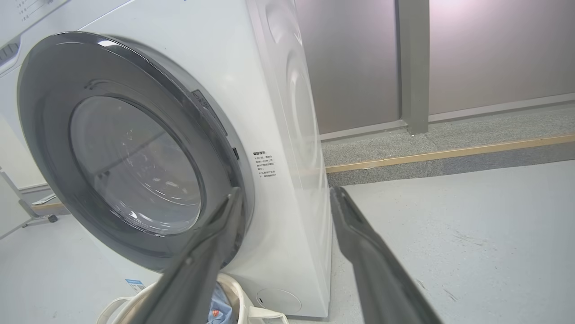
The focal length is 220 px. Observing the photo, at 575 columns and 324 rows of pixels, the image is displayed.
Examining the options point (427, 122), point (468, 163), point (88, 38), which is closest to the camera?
point (88, 38)

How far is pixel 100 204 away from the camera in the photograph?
498 mm

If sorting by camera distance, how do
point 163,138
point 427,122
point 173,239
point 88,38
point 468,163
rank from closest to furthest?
point 88,38 < point 163,138 < point 173,239 < point 468,163 < point 427,122

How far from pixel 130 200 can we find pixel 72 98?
0.250 m

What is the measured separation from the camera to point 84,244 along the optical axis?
46.49 inches

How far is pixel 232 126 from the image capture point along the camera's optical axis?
35.4 centimetres

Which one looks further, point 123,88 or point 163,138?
point 163,138

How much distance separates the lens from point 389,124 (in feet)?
3.901

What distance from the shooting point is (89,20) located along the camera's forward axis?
0.328m

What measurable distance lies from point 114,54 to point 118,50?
0.040ft

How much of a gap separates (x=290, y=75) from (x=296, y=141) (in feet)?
0.464

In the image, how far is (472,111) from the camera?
1101mm

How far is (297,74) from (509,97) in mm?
1216

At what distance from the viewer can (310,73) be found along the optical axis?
1.185m

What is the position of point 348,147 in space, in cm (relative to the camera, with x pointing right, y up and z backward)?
(33.2, 7.0, -118.0)

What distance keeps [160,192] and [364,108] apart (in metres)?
1.087

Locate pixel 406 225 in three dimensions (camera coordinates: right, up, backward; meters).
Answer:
(0.419, -0.226, -0.768)

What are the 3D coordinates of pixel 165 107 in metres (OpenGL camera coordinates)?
(-0.178, 0.078, -0.325)

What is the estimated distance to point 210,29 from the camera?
0.979ft

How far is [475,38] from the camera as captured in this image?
981mm

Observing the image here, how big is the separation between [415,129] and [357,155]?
0.344m

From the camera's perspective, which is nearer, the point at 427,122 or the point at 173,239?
the point at 173,239

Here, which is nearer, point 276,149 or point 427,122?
point 276,149
